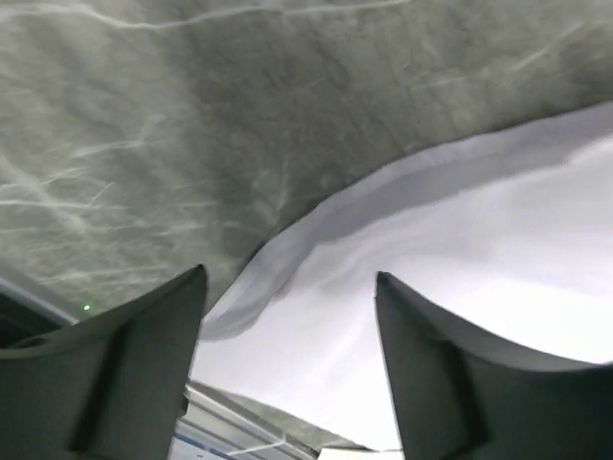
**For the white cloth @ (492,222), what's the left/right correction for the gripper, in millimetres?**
About 88 millimetres to the right.

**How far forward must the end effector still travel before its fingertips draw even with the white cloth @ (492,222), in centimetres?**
Something like 2.7 centimetres.

